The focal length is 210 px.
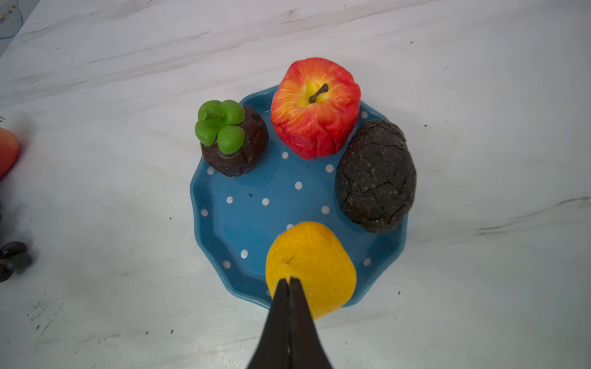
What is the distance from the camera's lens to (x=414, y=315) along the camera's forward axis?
163 millimetres

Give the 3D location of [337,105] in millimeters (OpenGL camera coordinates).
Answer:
(34, 46, -143)

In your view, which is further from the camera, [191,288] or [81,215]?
[81,215]

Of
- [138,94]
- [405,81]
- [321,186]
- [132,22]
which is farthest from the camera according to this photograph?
[132,22]

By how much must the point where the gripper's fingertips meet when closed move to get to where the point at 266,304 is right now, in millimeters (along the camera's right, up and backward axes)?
(-18, -44, -68)

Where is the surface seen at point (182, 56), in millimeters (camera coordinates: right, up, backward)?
(-143, 152, -279)

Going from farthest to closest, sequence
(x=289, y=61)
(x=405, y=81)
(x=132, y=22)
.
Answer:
(x=132, y=22)
(x=289, y=61)
(x=405, y=81)

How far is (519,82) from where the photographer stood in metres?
0.192

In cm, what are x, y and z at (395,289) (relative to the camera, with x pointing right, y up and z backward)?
(8.8, -8.6, -17.0)

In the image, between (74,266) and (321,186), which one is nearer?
(321,186)

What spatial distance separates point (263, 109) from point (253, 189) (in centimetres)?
8.0

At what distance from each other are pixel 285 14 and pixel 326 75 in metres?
0.178

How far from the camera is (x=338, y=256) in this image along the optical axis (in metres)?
0.118

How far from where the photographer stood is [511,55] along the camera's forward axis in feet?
0.654

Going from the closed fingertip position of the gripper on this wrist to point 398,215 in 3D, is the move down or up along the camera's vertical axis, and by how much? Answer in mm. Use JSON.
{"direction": "up", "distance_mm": 28}

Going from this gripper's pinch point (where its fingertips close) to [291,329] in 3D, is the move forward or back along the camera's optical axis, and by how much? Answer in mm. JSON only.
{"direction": "back", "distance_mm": 29}

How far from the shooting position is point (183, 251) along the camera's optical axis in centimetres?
21.1

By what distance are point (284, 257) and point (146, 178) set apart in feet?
0.692

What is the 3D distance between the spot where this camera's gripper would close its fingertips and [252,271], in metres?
0.100

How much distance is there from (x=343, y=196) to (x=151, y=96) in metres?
0.275

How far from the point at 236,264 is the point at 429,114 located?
0.225 m

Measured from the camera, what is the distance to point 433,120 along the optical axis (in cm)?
19.8

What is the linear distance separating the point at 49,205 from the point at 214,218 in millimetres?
234

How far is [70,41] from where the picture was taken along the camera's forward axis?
1.096ft

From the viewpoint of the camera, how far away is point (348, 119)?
0.488 ft

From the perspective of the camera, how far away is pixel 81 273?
0.744ft

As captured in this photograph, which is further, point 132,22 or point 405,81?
point 132,22
